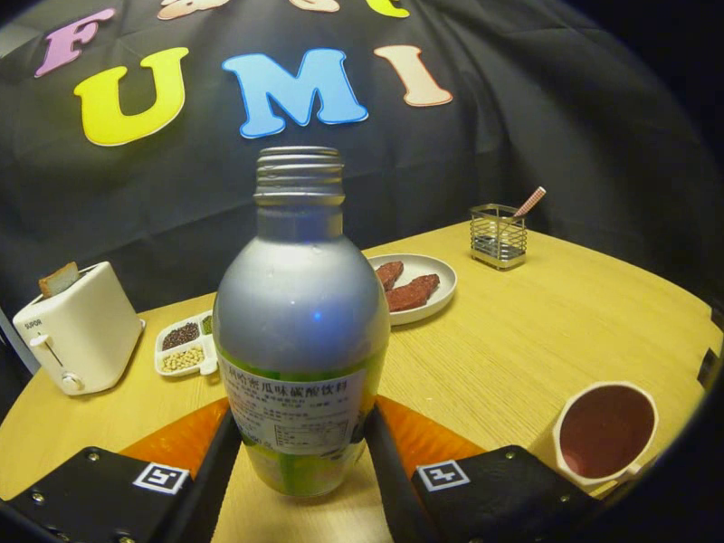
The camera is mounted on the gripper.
<question>Under 10 inches from the camera, the spot at (163, 171)?</question>
<answer>No</answer>
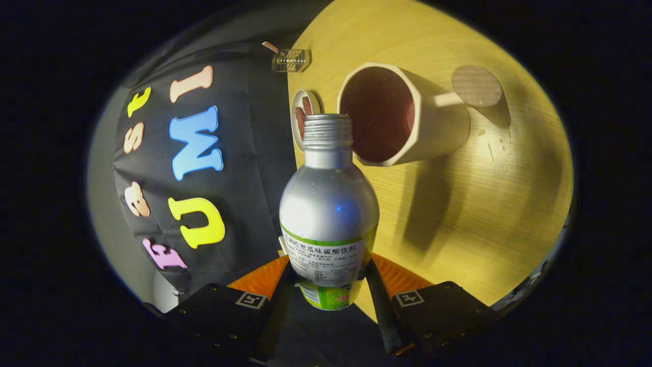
<question>Under 10 inches from the camera, the spot at (460, 221)?</question>
<answer>Yes</answer>
